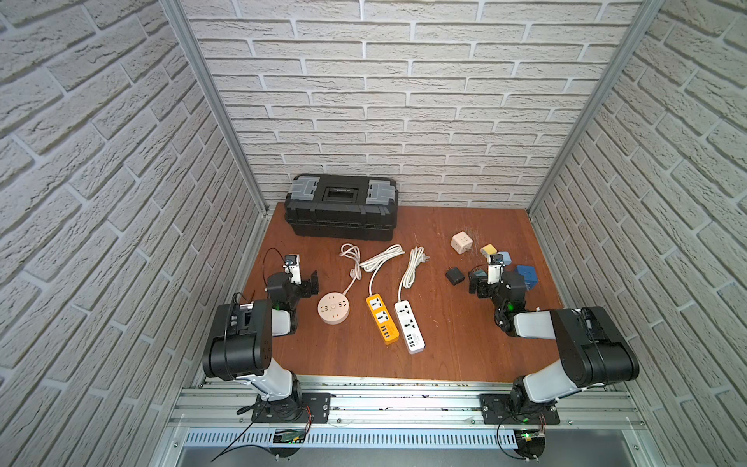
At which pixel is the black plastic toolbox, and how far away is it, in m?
(338, 207), 1.000 m
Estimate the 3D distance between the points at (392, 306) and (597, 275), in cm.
65.4
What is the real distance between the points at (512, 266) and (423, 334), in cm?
43.4
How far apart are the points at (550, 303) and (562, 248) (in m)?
0.24
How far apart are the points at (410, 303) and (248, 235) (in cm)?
72.2
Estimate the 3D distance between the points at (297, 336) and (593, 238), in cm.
99.3
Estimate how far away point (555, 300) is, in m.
0.97
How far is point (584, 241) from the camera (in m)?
0.94
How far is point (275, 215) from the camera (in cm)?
121.9
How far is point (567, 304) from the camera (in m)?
1.01
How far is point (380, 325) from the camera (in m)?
0.88
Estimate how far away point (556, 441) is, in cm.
72.6
